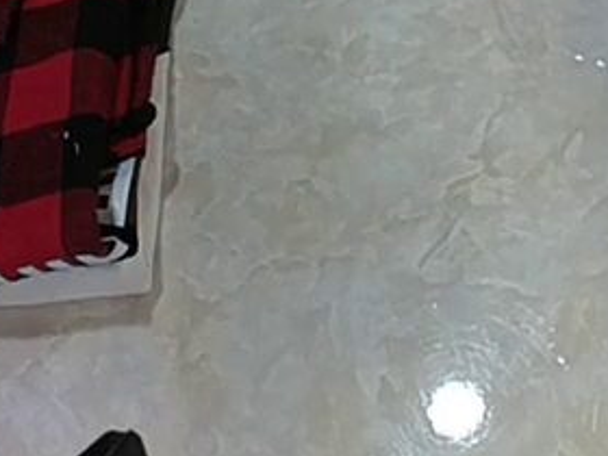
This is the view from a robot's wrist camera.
Which would the camera see as farther away: the surface at (426,44) or the surface at (441,322)?

surface at (426,44)

How far back from the lens is the surface at (103,350)? (in inches) No need to be exact. Digits only.

14

Camera distance of the surface at (383,172)? (in inches) No need to be exact. Digits only.

15

How far away does the surface at (174,305) sit from the point where this was shot? (in inches) No need to be exact. Digits only.

14

What distance separates the surface at (220,250) from the camera? (in inches) No need to be exact. Digits only.

15

distance from camera to the surface at (233,281)? (in inches) No need to be exact. Digits only.

14

What's the straight distance from the surface at (441,322) over to the surface at (383,172)? (in inches) No need to be exact. Digits only.

3

How far apart are the surface at (426,44) and the surface at (220,250) in real space, point to point? (in inches) No need to be exact. Digits only.

6

